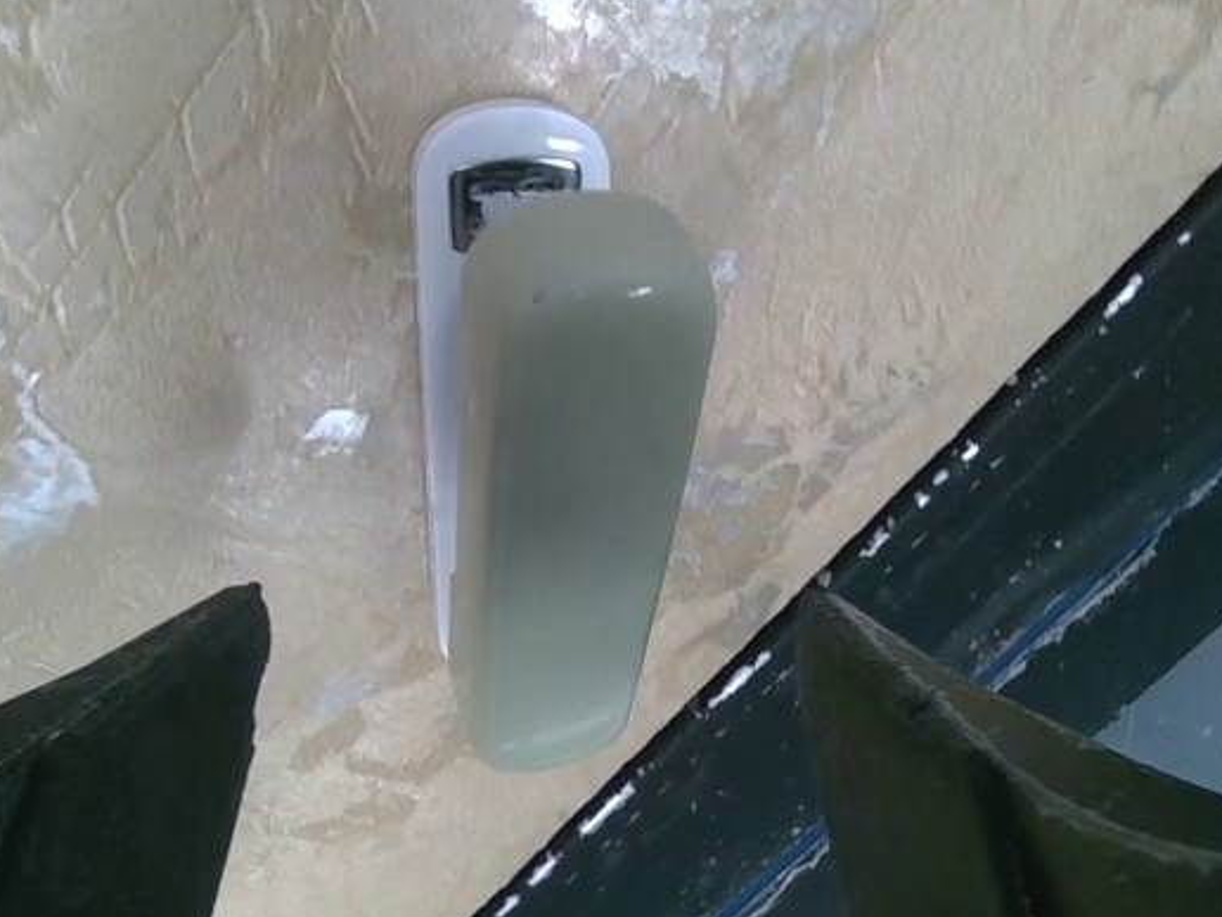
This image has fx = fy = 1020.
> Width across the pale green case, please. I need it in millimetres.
approximately 29mm
